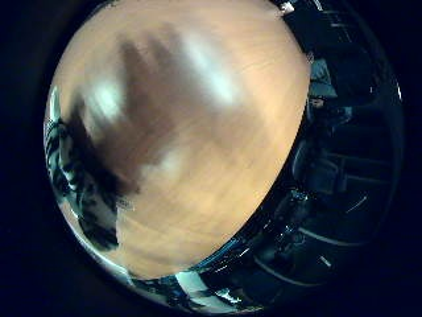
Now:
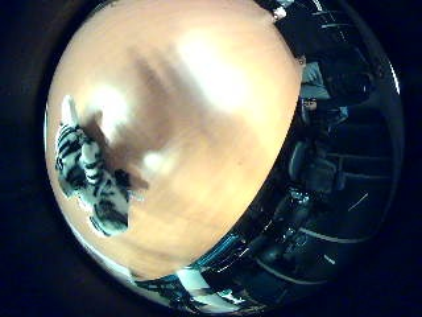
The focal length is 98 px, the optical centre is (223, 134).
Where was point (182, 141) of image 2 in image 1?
[184, 140]
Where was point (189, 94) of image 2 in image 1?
[193, 83]
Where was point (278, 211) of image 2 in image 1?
[278, 211]
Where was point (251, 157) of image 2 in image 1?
[260, 159]
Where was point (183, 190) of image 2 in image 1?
[185, 197]
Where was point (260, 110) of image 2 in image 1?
[271, 106]
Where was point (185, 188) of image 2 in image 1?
[186, 194]
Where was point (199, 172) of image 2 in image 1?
[203, 176]
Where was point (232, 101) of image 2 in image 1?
[243, 94]
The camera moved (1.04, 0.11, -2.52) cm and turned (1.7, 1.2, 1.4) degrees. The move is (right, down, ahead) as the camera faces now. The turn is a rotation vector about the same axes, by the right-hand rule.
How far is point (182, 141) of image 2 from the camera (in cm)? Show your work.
In image 1: (184, 140)
Lens distortion: small
Corrected for the turn = (184, 140) rotated by (-1.7, -1.2, -1.4) degrees = (182, 144)
Shift in y = 144 − 141 = 3 px, too small to triangulate
Depth by eye ≈ 13.9 cm
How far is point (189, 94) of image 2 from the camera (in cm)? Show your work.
In image 1: (193, 83)
Lens distortion: too large to triangulate
Depth by eye ≈ 14.1 cm
